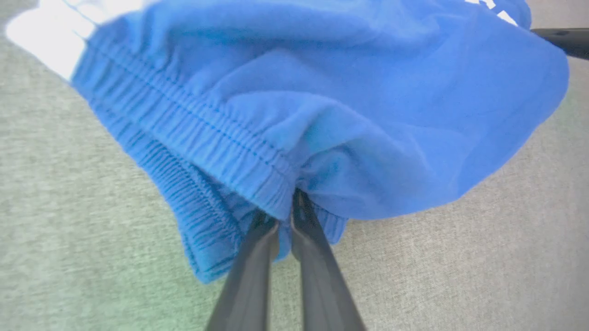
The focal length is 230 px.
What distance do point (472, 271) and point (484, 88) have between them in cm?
12.1

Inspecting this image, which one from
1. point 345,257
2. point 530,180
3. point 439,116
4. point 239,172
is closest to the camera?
point 239,172

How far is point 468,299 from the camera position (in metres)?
0.136

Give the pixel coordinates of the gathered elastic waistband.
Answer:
[183,124]

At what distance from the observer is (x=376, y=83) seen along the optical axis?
12.6cm

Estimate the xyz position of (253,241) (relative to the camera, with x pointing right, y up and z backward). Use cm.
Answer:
(-1.2, -2.5, -6.9)

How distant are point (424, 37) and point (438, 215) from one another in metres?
0.111

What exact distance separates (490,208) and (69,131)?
0.239 m

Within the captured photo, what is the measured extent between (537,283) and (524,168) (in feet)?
0.294

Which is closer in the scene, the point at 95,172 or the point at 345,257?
the point at 95,172

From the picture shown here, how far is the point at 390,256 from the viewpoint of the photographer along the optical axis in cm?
12.1

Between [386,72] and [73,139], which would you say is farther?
[386,72]

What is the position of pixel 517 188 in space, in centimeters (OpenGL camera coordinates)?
(16.7, -2.1, -15.9)

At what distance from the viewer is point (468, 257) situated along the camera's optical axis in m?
0.137

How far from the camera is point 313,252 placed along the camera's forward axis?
67mm

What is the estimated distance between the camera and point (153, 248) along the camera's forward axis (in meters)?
0.092

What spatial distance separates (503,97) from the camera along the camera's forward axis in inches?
5.89

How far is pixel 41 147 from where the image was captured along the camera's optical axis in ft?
0.287
